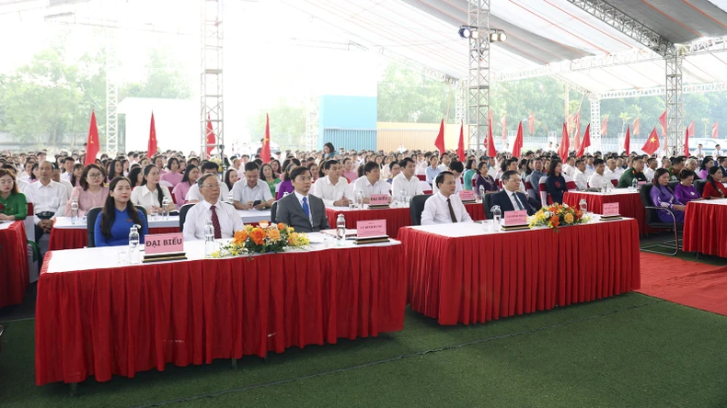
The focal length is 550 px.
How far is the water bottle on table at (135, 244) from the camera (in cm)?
333.6
